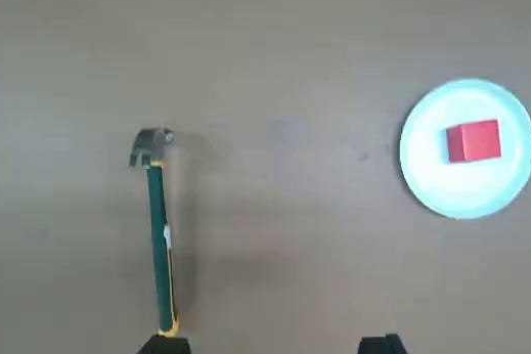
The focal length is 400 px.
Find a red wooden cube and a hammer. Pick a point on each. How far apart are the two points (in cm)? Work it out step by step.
Red wooden cube: pixel (473, 141), depth ≈ 49.7 cm
Hammer: pixel (149, 142), depth ≈ 46.6 cm
Offset in the image plane ≈ 39.5 cm
Depth offset = 49.7 - 46.6 = 3.1 cm
Distance = sqrt(offset in the image plane^2 + depth offset^2) = sqrt(39.5^2 + 3.1^2) = 39.6 cm
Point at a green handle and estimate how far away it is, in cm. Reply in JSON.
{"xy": [161, 233], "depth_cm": 50.0}
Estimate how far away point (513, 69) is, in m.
0.54
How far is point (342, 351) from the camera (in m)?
0.58
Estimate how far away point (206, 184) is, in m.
0.55
